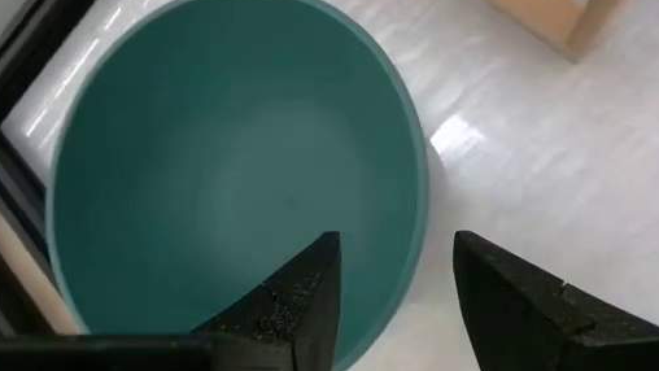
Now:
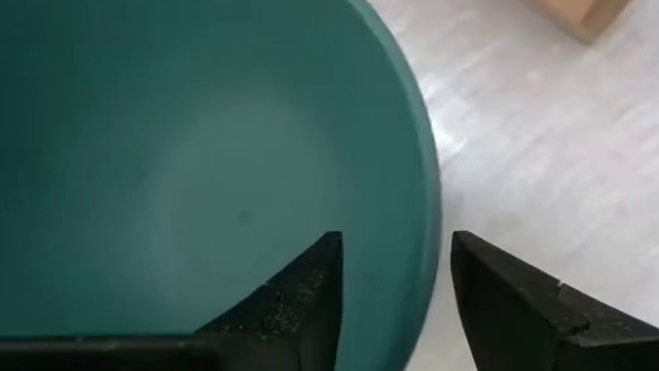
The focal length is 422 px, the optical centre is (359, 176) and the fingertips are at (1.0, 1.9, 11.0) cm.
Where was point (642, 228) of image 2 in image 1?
[620, 218]
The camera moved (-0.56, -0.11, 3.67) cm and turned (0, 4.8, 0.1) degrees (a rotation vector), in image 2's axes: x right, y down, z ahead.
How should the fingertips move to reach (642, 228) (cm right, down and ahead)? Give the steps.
In image 1: (620, 218)
Lens distortion: small
Corrected for the turn = (620, 218) rotated by (0, -4.8, -0.1) degrees = (573, 216)
Disparity in x = 573 - 642 = -69 px
Pixels from centre = 573 - 359 = 214 px
Depth = (focal length * move right - pixels from centre * move ahead) / disparity = (422 * (-0.56) - 214 * 3.67) / (-69) = (-236.32 - 785.38) / (-69) = -1021.7 / (-69) = 14.8 cm
Right of the camera: about 10.1 cm
Down from the camera: about 1.9 cm
From the fingertips = (right, down, depth) - fingertips = (10.1, 1.9, 14.8) - (1.0, 1.9, 11.0) = (9.1, 0.0, 3.8) cm
If I closed now, would that point be between the fingertips? no
